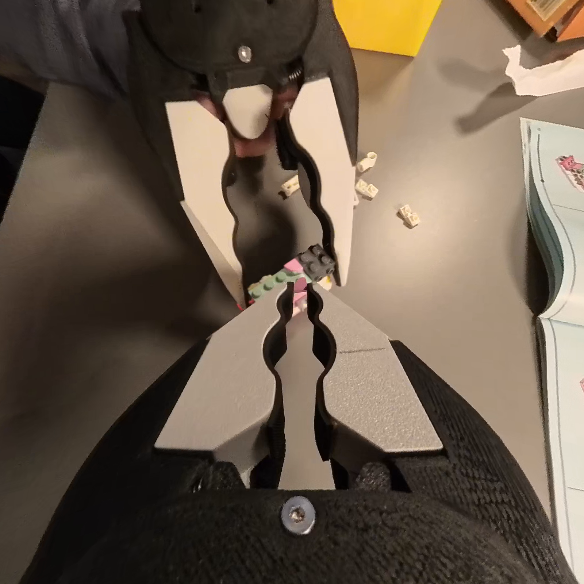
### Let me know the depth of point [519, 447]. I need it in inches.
6.4 inches, roughly.

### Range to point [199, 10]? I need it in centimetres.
It's roughly 13.2 centimetres from the lens.

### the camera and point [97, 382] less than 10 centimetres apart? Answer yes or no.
no

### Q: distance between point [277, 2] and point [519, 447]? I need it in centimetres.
I'd say 25.7 centimetres.

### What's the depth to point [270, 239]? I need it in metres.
It's about 0.212 metres away.

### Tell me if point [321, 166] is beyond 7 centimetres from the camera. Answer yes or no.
yes

